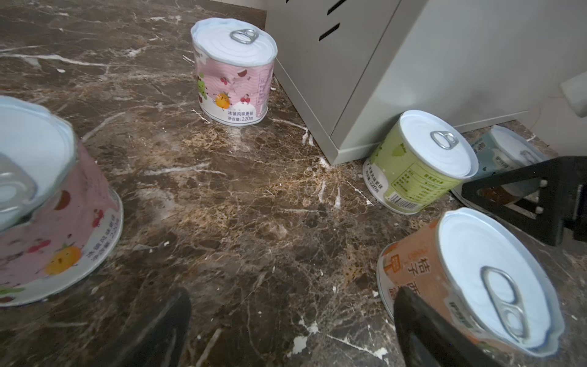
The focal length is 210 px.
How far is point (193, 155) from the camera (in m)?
0.180
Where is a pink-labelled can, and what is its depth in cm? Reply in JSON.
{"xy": [60, 203], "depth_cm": 8.7}
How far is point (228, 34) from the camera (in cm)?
18.8
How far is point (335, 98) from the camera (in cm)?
19.3
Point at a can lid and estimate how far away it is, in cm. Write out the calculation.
Position in the image: (231, 40)
Edge pixels: (191, 30), (276, 53)
Size in the image = sqrt((276 - 191)^2 + (53 - 30)^2) = 88 px
True size ≈ 7.4 cm
Distance = focal length * true size / size in the image = 210 * 7.4 / 88 = 17.7 cm
